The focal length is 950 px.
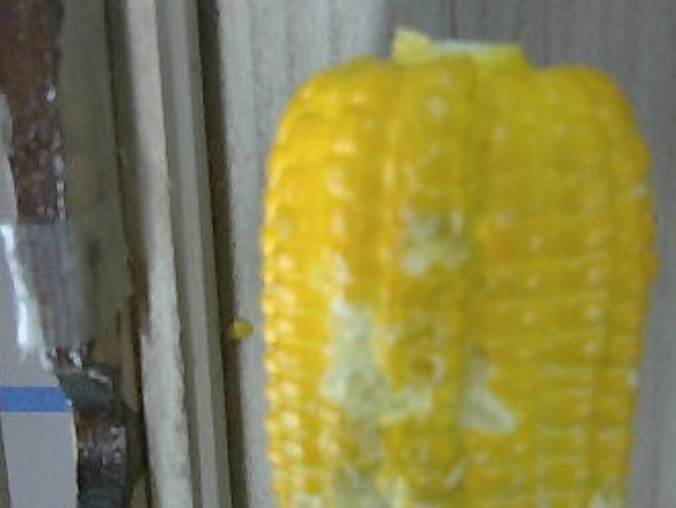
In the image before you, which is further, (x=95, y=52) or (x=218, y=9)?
(x=218, y=9)

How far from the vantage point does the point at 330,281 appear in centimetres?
10.5

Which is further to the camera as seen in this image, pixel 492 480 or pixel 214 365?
pixel 214 365

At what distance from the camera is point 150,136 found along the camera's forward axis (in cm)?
17.2

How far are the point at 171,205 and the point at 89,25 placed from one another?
3.6cm

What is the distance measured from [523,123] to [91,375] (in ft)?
0.316

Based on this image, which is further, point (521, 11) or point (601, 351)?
point (521, 11)

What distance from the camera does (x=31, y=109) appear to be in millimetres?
148

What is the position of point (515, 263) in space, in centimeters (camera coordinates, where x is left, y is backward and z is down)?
(-1.9, -10.2, 0.1)

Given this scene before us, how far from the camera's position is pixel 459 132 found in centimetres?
10.2

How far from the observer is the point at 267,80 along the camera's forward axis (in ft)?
0.679

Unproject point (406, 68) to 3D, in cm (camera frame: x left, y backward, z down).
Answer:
(-0.8, -10.9, -2.1)

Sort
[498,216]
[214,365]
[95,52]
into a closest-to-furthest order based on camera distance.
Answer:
[498,216]
[95,52]
[214,365]

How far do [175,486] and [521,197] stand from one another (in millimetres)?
113

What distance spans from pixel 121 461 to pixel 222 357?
0.108 ft

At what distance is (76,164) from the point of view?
0.154 metres

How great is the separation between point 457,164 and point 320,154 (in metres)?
0.015

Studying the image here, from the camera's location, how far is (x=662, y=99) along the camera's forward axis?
0.683 ft

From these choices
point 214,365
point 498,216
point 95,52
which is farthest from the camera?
point 214,365

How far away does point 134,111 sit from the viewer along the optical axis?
0.558ft

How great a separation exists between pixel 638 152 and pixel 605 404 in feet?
0.094

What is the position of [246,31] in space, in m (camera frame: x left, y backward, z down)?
(0.019, -0.205, -0.048)

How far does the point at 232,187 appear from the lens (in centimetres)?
21.3
